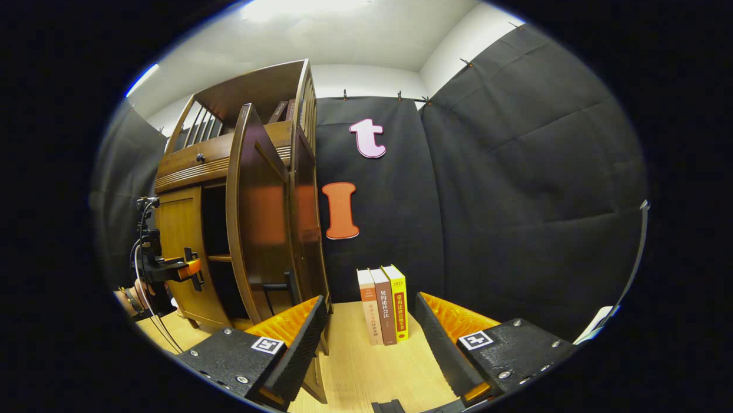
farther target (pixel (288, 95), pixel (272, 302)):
pixel (288, 95)
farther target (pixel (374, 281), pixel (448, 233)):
pixel (448, 233)
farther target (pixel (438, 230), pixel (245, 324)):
pixel (438, 230)
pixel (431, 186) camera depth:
107 centimeters
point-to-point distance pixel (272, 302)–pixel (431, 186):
105 centimeters
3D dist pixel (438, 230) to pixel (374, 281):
67 centimeters
